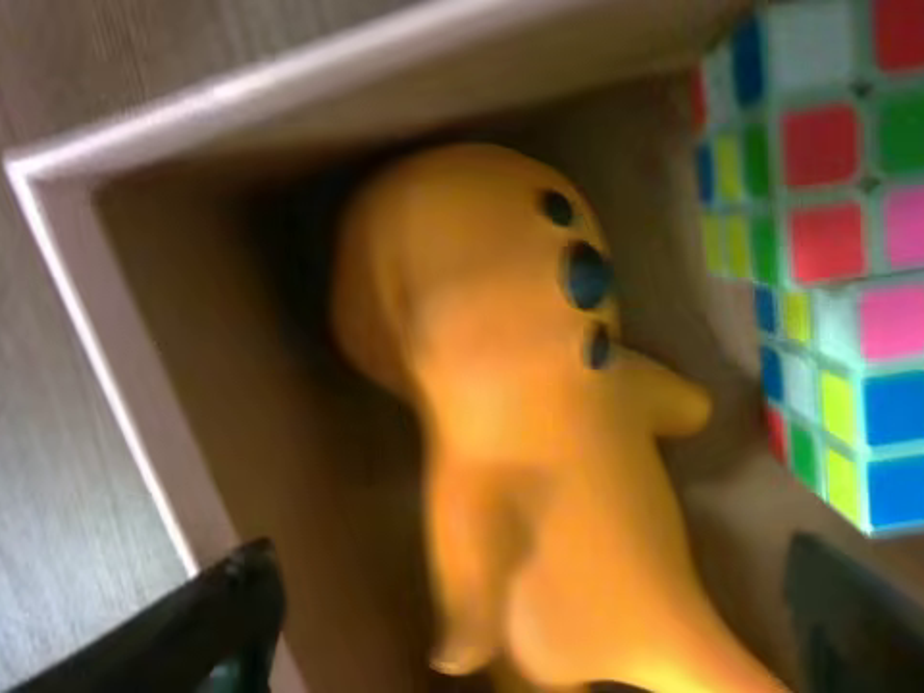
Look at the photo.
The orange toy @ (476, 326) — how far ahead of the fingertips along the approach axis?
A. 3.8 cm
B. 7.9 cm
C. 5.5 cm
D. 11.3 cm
C
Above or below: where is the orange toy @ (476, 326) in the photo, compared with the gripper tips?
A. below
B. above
B
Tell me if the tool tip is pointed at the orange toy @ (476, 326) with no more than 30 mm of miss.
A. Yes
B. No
A
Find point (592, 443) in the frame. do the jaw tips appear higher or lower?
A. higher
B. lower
B
